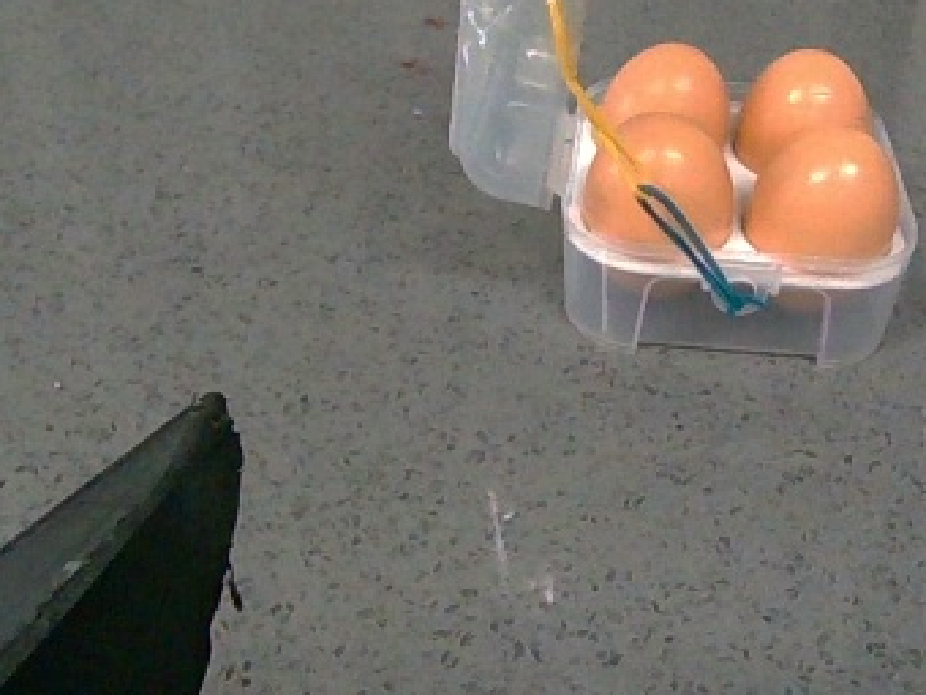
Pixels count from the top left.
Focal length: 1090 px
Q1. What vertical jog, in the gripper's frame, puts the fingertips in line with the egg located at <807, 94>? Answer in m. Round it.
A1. 0.07 meters down

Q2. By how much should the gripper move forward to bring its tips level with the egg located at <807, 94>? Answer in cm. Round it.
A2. 23 centimeters

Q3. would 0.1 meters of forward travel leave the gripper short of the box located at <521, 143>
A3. Yes

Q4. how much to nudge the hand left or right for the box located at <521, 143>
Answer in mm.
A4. 25 millimeters left

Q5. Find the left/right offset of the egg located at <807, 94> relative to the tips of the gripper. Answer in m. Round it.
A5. 0.06 meters right

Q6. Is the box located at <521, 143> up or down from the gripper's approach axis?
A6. Down

